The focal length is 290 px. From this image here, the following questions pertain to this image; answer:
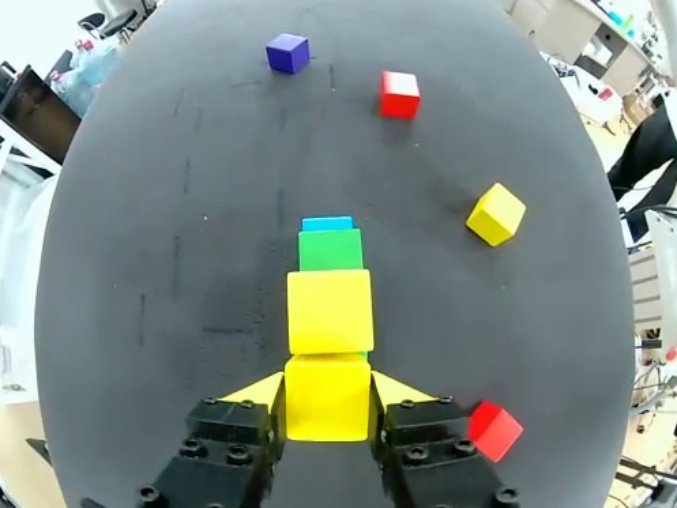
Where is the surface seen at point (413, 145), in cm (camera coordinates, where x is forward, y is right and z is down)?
(22.6, 6.4, -9.3)

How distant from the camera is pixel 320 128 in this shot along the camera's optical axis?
0.228 metres

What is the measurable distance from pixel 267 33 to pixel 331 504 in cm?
48.4

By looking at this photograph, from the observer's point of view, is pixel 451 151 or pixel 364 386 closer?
pixel 364 386

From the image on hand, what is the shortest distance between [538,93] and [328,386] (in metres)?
0.403

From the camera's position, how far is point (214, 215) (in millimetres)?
206

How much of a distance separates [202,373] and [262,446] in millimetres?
137

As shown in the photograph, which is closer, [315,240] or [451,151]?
[315,240]

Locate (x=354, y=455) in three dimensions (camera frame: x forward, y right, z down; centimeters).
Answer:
(16.3, 1.3, 13.9)

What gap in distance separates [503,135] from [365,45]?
18.0 centimetres

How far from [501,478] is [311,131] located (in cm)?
33.7

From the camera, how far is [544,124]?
0.244 meters

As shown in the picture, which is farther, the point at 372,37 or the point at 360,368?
the point at 372,37

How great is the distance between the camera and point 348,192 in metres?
0.212

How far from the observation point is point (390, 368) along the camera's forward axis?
180mm

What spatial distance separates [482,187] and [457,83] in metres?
0.132

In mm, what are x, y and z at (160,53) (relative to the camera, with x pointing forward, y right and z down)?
(274, -247, -291)

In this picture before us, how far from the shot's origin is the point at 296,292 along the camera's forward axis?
0.349ft

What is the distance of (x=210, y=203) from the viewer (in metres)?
0.209

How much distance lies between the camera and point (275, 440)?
0.261 ft

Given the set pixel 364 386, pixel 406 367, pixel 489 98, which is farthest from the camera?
pixel 489 98

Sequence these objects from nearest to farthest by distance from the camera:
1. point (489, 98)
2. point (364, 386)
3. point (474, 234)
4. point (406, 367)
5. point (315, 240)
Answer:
1. point (364, 386)
2. point (315, 240)
3. point (406, 367)
4. point (474, 234)
5. point (489, 98)

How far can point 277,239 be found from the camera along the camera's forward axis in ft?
0.663
